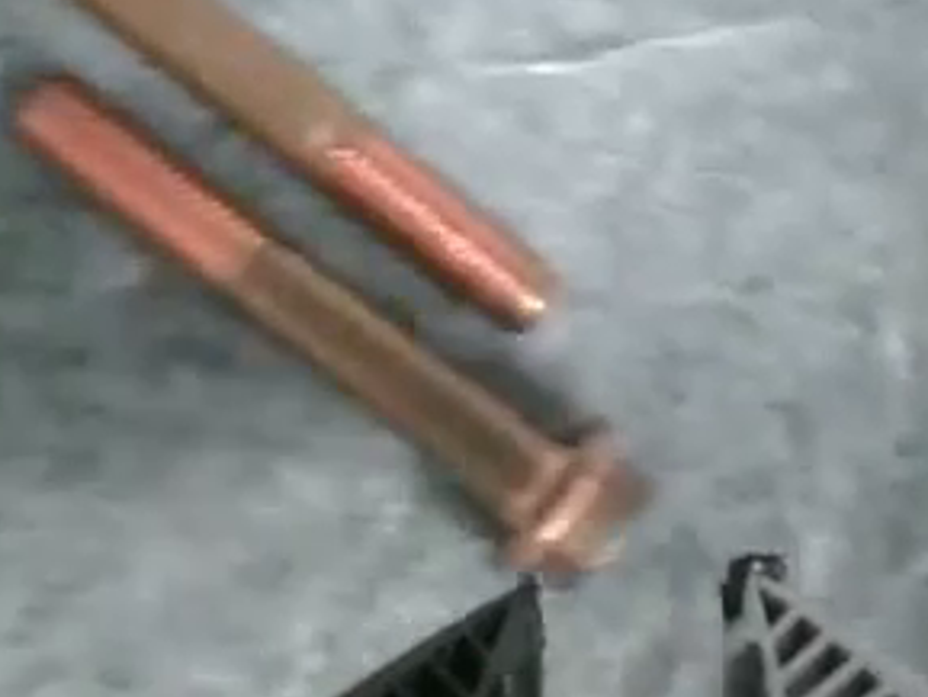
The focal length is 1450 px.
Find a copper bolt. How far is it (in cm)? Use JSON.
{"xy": [560, 499], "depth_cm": 15.0}
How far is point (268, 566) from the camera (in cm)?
15.6
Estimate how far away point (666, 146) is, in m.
0.169
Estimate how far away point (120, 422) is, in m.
0.154
